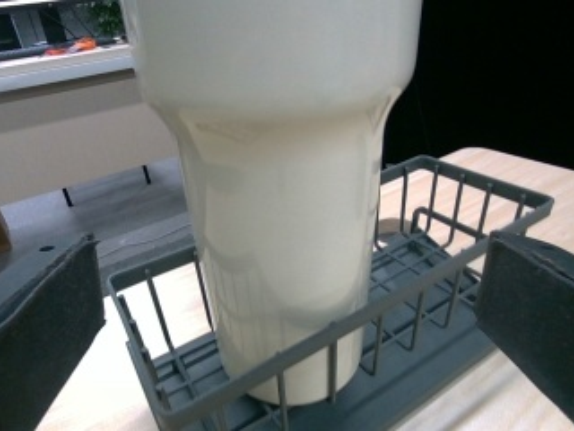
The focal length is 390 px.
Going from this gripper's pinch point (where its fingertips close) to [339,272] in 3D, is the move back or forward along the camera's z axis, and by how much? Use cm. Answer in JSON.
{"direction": "forward", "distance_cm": 3.5}

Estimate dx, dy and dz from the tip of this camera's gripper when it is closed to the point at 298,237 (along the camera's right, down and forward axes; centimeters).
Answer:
(0.2, 0.1, 2.2)

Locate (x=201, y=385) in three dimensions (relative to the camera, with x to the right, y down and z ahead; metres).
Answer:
(-0.046, 0.091, 0.204)

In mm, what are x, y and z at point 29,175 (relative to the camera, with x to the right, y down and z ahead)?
(-862, -135, 1230)

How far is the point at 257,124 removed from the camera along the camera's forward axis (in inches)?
4.30

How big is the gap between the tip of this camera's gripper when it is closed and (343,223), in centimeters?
3.1

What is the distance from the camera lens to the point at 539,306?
80 millimetres

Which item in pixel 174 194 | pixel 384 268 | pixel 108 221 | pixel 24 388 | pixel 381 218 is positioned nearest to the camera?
pixel 24 388

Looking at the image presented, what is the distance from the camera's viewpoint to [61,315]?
0.237 feet

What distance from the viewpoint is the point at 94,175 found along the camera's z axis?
4.436ft

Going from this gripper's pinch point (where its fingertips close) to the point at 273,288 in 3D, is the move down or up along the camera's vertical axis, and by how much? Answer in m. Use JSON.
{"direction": "down", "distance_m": 0.020}

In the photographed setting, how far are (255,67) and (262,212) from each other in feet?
0.16

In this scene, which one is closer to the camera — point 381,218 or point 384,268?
point 384,268

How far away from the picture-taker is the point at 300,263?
0.457ft

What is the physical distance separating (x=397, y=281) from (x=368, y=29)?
20.3cm

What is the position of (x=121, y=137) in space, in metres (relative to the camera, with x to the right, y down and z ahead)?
(-0.596, -0.280, 1.349)

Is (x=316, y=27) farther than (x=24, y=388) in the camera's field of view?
Yes

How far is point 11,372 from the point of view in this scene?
0.189 feet

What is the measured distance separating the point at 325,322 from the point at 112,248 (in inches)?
61.39

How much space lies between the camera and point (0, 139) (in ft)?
3.74

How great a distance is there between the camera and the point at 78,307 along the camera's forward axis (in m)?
0.08

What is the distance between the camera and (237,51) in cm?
9.8

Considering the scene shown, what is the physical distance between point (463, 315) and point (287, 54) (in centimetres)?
22.7

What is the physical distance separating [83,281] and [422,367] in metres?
0.21

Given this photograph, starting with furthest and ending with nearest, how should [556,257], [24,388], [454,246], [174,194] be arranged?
[174,194] > [454,246] > [556,257] > [24,388]

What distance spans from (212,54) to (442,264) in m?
0.14

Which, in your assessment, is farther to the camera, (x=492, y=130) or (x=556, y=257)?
(x=492, y=130)
